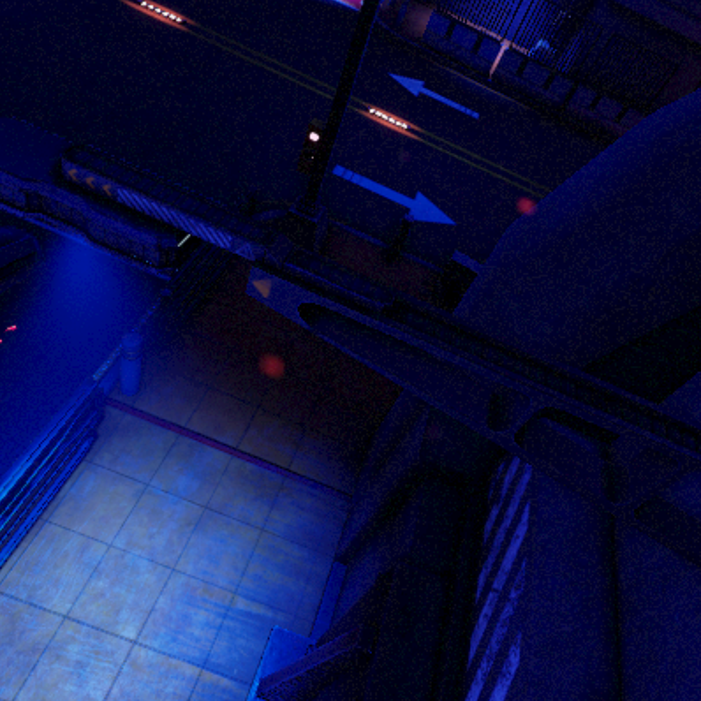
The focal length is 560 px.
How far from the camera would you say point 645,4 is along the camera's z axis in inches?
580

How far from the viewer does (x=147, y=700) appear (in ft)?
19.8

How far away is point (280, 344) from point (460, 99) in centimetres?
1126

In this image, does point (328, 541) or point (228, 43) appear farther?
point (228, 43)

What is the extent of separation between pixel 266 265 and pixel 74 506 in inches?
235

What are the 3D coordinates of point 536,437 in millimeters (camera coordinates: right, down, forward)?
(705, 316, 2107)

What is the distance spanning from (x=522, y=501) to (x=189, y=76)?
12145 mm

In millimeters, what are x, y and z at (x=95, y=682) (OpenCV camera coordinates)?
(-2283, 2987, 6005)

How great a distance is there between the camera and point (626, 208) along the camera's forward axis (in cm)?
350

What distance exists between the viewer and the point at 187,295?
807 centimetres

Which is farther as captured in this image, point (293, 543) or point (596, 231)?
point (293, 543)

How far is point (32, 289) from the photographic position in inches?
297

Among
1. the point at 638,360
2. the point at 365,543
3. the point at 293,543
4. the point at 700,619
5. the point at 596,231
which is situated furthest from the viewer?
the point at 293,543

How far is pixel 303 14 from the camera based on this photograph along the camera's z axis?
16189mm

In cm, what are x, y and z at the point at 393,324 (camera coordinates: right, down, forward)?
(14, -9, 179)

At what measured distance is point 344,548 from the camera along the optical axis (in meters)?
6.78

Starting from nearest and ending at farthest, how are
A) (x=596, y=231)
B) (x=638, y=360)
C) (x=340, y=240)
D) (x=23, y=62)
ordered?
(x=596, y=231)
(x=638, y=360)
(x=340, y=240)
(x=23, y=62)

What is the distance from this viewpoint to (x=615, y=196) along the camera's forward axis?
3.61 m

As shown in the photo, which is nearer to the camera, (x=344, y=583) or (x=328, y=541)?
(x=344, y=583)

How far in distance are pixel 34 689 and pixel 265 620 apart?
2.05 m

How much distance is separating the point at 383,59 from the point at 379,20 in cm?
236

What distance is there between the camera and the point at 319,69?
14475 mm

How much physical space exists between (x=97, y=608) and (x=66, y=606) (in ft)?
0.93
